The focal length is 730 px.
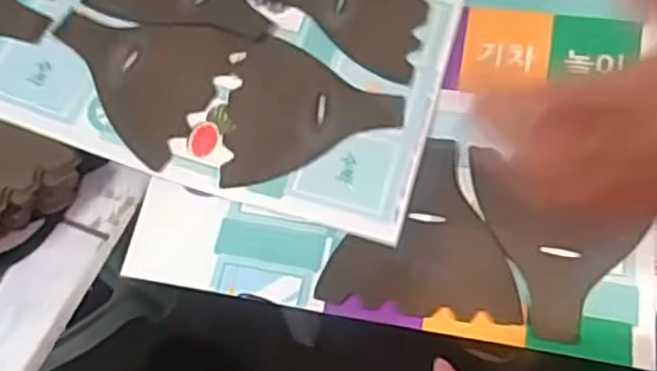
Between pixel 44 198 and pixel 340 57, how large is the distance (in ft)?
0.87

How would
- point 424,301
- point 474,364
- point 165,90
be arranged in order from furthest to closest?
point 474,364, point 165,90, point 424,301

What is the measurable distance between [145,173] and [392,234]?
0.20 meters

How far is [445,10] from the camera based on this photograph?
0.64m

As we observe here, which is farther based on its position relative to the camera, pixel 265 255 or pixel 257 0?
pixel 257 0

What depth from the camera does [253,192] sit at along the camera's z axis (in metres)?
0.57

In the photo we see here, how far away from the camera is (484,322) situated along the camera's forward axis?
1.718ft

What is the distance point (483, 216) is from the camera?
22.07 inches

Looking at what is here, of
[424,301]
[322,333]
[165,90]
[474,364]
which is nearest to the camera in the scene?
[424,301]

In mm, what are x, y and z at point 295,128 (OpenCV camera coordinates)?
(-27, -46, 594)

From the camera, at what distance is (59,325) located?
54.8 centimetres

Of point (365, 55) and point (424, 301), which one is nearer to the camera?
point (424, 301)

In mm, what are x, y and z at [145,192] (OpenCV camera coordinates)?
(-148, 6, 587)

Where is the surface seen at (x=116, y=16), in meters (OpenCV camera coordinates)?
(-0.182, -0.146, 0.624)

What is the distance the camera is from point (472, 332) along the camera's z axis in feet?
1.71

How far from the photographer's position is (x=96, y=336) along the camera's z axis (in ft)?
3.88

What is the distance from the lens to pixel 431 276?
0.55 m

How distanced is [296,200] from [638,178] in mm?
309

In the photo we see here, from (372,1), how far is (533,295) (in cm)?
29.3

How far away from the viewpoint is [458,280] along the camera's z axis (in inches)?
21.34

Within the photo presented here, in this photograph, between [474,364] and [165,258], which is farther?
[474,364]

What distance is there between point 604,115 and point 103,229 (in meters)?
0.40
